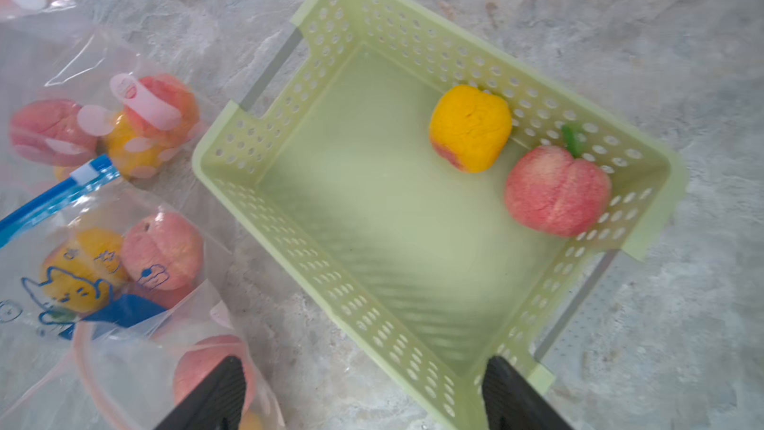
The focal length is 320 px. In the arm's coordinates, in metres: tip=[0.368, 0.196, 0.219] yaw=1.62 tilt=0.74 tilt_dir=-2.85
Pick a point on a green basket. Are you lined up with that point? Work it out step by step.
Green basket: at (394, 234)
Spot straight below the gripper: (418, 312)
Error right in the picture: about -0.021 m
Error up in the picture: about 0.066 m
Picture right, in the arm's axes = (cos(yaw), sin(yaw)) = (cos(1.62), sin(1.62)) = (-0.049, 0.999)
Picture up, in the arm's axes = (-sin(yaw), cos(yaw)) = (-0.999, -0.049)
Move = error right * picture right + error up * picture up = -0.021 * (-0.049, 0.999) + 0.066 * (-0.999, -0.049) = (-0.065, -0.024) m
Goal = tip + move = (0.368, 0.196) + (-0.065, -0.024) = (0.303, 0.172) m
Length of the move = sqrt((-0.065)^2 + (-0.024)^2) = 0.069 m
Lined up (within 0.02 m)? 0.069 >= 0.02, so no
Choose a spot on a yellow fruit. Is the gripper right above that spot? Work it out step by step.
Yellow fruit: at (84, 272)
Spot straight below the gripper: (418, 312)
Error right in the picture: about -0.249 m
Error up in the picture: about 0.029 m
Picture right, in the arm's axes = (cos(yaw), sin(yaw)) = (cos(1.62), sin(1.62)) = (-0.049, 0.999)
Picture up, in the arm's axes = (-sin(yaw), cos(yaw)) = (-0.999, -0.049)
Move = error right * picture right + error up * picture up = -0.249 * (-0.049, 0.999) + 0.029 * (-0.999, -0.049) = (-0.017, -0.250) m
Goal = tip + move = (0.368, 0.196) + (-0.017, -0.250) = (0.351, -0.054) m
Length of the move = sqrt((-0.017)^2 + (-0.250)^2) = 0.251 m
Lined up (within 0.02 m)? 0.251 >= 0.02, so no
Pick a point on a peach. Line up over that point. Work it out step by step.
Peach: at (559, 189)
Spot straight below the gripper: (418, 312)
Error right in the picture: about 0.111 m
Error up in the picture: about 0.089 m
Picture right, in the arm's axes = (cos(yaw), sin(yaw)) = (cos(1.62), sin(1.62)) = (-0.049, 0.999)
Picture up, in the arm's axes = (-sin(yaw), cos(yaw)) = (-0.999, -0.049)
Move = error right * picture right + error up * picture up = 0.111 * (-0.049, 0.999) + 0.089 * (-0.999, -0.049) = (-0.094, 0.107) m
Goal = tip + move = (0.368, 0.196) + (-0.094, 0.107) = (0.274, 0.303) m
Length of the move = sqrt((-0.094)^2 + 0.107^2) = 0.142 m
Lined up before moving (within 0.02 m)? 0.142 >= 0.02, so no
